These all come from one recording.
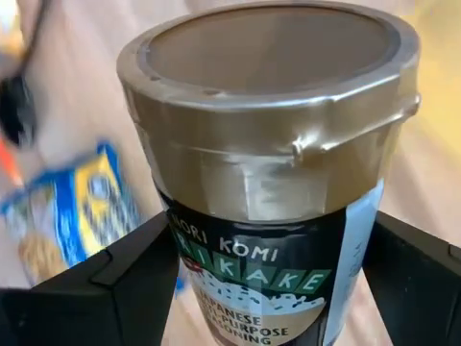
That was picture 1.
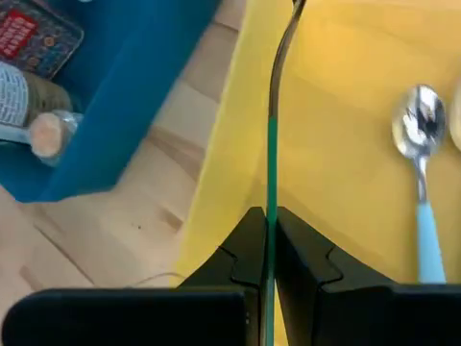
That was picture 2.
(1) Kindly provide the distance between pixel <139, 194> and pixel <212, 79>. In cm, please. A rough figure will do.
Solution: Straight line: 11 cm.
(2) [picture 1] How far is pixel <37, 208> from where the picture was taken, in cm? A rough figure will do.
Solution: Estimated at 25 cm.
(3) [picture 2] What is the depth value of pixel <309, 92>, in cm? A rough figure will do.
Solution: It's roughly 21 cm from the lens.
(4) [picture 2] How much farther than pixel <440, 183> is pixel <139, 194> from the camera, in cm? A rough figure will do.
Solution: 7 cm, approximately.
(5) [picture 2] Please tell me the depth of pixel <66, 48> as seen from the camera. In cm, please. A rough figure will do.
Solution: It's 28 cm away.
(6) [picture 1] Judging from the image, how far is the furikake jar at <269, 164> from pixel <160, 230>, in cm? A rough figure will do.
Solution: My estimate is 5 cm.
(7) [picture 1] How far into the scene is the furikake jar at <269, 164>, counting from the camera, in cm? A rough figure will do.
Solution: Roughly 5 cm from the viewpoint.
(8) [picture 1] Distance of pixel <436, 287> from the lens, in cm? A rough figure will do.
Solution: Maybe 7 cm.
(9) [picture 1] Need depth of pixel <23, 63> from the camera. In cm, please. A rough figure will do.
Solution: Its depth is about 26 cm.
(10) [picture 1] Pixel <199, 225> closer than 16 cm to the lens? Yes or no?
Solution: yes
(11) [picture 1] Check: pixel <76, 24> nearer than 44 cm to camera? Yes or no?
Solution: yes
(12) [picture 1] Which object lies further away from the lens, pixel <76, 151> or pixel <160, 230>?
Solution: Pixel <76, 151> sits farther back.
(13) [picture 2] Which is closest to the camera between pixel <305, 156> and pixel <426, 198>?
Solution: Pixel <426, 198>, by the look of it.
